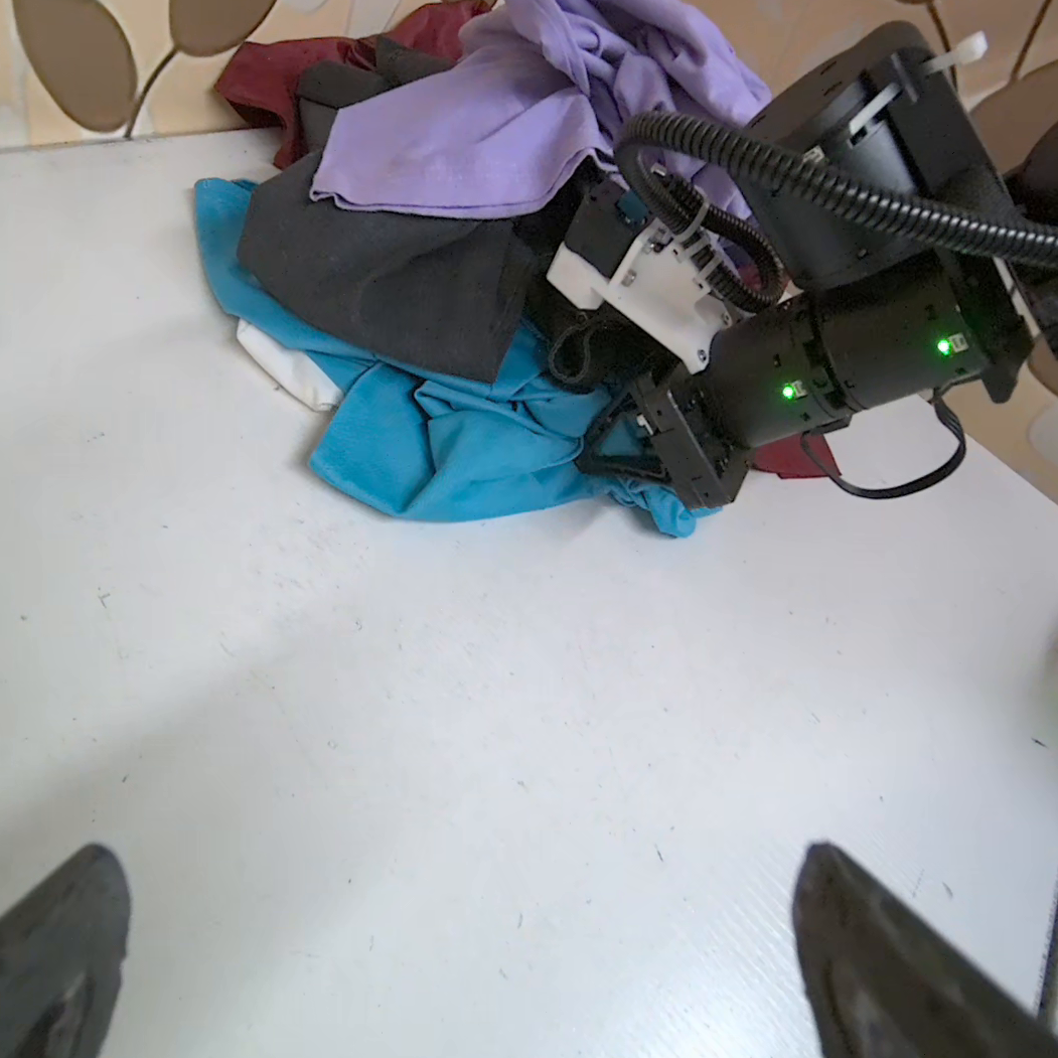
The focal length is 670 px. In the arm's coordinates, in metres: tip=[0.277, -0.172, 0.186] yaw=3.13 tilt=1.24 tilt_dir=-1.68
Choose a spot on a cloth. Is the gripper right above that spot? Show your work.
Cloth: pixel (442, 461)
Going straight down, the gripper lands at: (304, 1053)
Error right in the image: about 0.036 m
Error up in the image: about 0.243 m
Image right, in the arm's axes = (cos(yaw), sin(yaw)) = (cos(3.13), sin(3.13)) = (-1.000, 0.012)
Image up, in the arm's axes = (-sin(yaw), cos(yaw)) = (-0.012, -1.000)
Move = error right * image right + error up * image up = 0.036 * (-1.000, 0.012) + 0.243 * (-0.012, -1.000) = (-0.039, -0.243) m
Target = tip + move = (0.277, -0.172) + (-0.039, -0.243) = (0.238, -0.415) m
Length of the move = sqrt((-0.039)^2 + (-0.243)^2) = 0.246 m
Lined up (within 0.02 m)? 0.246 >= 0.02, so no
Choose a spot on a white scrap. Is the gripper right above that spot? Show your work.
White scrap: pixel (283, 372)
Going straight down, the gripper lands at: (304, 1053)
Error right in the image: about -0.057 m
Error up in the image: about 0.283 m
Image right, in the arm's axes = (cos(yaw), sin(yaw)) = (cos(3.13), sin(3.13)) = (-1.000, 0.012)
Image up, in the arm's axes = (-sin(yaw), cos(yaw)) = (-0.012, -1.000)
Move = error right * image right + error up * image up = -0.057 * (-1.000, 0.012) + 0.283 * (-0.012, -1.000) = (0.054, -0.284) m
Target = tip + move = (0.277, -0.172) + (0.054, -0.284) = (0.331, -0.456) m
Length of the move = sqrt(0.054^2 + (-0.284)^2) = 0.289 m
Lined up (within 0.02 m)? 0.289 >= 0.02, so no
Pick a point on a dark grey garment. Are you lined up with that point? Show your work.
Dark grey garment: pixel (389, 272)
Going straight down, the gripper lands at: (304, 1053)
Error right in the image: about -0.012 m (measured parallel to the ground, though from here the point appears right of the landing spot)
Error up in the image: about 0.304 m
Image right, in the arm's axes = (cos(yaw), sin(yaw)) = (cos(3.13), sin(3.13)) = (-1.000, 0.012)
Image up, in the arm's axes = (-sin(yaw), cos(yaw)) = (-0.012, -1.000)
Move = error right * image right + error up * image up = -0.012 * (-1.000, 0.012) + 0.304 * (-0.012, -1.000) = (0.008, -0.304) m
Target = tip + move = (0.277, -0.172) + (0.008, -0.304) = (0.285, -0.476) m
Length of the move = sqrt(0.008^2 + (-0.304)^2) = 0.304 m
Lined up (within 0.02 m)? 0.304 >= 0.02, so no
